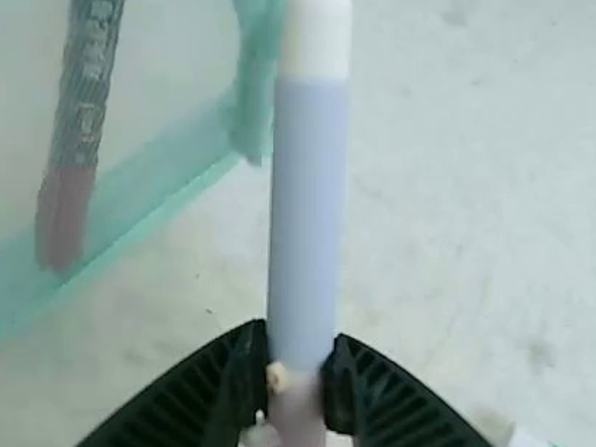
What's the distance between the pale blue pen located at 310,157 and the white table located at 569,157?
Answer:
Approximately 222 mm.
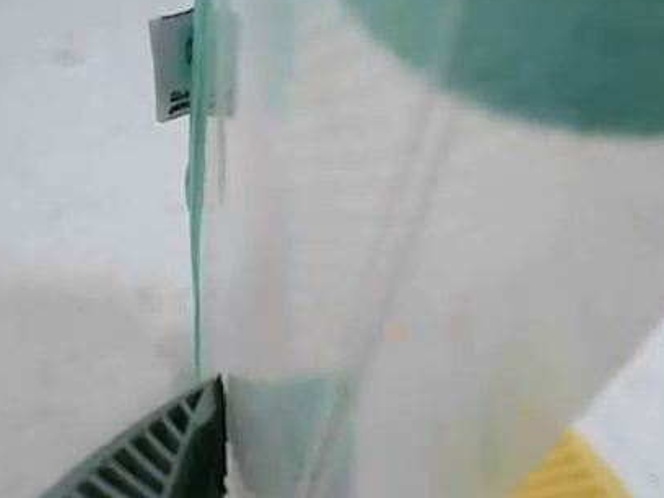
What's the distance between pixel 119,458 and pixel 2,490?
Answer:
Approximately 149 mm.
